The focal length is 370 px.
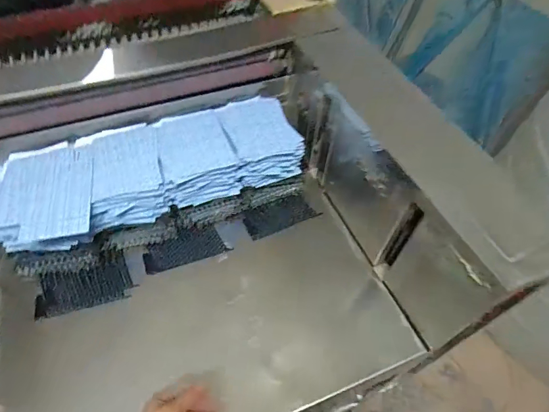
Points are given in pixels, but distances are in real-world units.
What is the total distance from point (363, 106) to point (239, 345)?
0.51 m

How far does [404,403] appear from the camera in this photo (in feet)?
4.18

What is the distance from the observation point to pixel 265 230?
783mm

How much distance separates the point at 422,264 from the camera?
0.60 meters

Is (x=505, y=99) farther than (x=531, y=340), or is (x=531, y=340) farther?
(x=505, y=99)

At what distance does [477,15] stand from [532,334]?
1.28 meters

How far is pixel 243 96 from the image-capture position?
33.58 inches

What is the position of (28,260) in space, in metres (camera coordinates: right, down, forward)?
(-0.469, 0.103, 0.686)

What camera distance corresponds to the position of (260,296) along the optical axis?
2.376ft

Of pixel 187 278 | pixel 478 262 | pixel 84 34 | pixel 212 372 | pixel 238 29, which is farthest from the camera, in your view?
pixel 238 29

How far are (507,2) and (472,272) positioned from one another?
4.938ft

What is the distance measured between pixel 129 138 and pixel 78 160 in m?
0.11

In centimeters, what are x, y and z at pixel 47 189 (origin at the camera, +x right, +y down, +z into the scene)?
(-42.1, -3.0, 67.0)

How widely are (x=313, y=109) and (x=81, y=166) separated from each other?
1.591 ft

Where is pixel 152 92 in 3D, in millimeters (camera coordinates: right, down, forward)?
(-270, -251, 812)

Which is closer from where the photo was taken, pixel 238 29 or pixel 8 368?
pixel 8 368

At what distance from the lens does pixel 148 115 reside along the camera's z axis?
0.83 meters

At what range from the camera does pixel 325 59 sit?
29.49 inches

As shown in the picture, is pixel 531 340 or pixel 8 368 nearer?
pixel 8 368

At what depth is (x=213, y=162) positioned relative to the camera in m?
0.71

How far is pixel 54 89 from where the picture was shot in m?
0.69

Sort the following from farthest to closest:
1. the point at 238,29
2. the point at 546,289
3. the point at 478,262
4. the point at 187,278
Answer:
the point at 546,289, the point at 238,29, the point at 187,278, the point at 478,262

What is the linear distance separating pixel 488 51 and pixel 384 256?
1.34 metres
